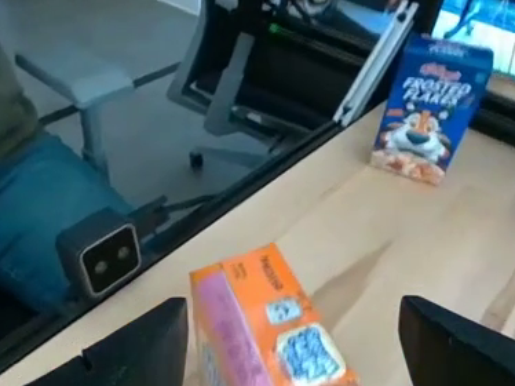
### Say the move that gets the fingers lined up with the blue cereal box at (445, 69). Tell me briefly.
5.8 inches right and 2.2 inches up, then it's aligned.

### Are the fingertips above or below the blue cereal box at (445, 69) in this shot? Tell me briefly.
The fingertips appear below the blue cereal box at (445, 69) in the shot.

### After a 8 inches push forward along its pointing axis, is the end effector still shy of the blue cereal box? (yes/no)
Yes.

